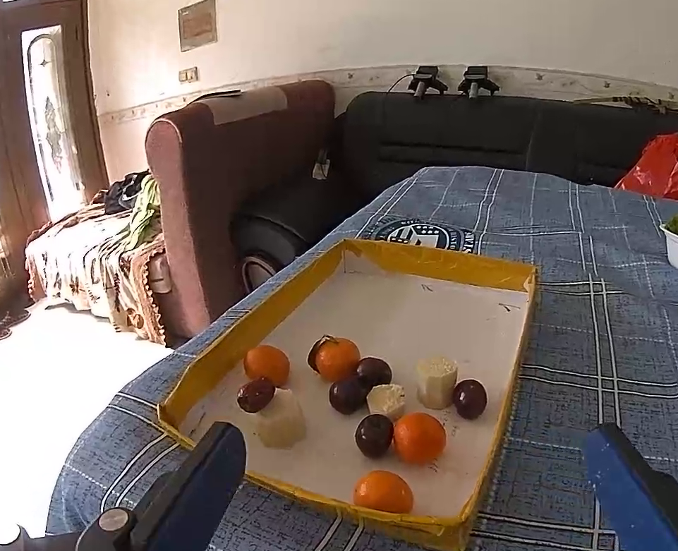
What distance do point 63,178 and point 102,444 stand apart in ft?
10.478

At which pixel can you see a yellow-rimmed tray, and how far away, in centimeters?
(492, 269), 44.3 centimeters

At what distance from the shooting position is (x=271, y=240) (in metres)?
1.518

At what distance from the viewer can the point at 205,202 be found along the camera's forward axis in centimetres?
145.0

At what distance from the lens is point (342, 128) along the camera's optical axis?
1841 millimetres

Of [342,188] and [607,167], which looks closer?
[607,167]

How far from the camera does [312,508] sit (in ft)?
0.807

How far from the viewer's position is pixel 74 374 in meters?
1.631

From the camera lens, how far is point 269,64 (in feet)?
7.021

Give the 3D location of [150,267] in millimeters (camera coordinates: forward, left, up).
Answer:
(1616, 754, 39)

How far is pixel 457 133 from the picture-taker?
5.271 feet

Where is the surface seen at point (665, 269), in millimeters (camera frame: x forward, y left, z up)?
(424, -398, 13)

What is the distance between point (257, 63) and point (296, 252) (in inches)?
51.97

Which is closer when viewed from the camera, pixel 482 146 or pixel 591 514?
pixel 591 514

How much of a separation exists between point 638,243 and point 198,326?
1.544m

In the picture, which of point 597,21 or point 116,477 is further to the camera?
point 597,21

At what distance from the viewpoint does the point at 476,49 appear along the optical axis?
5.419ft

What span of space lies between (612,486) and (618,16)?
6.450ft
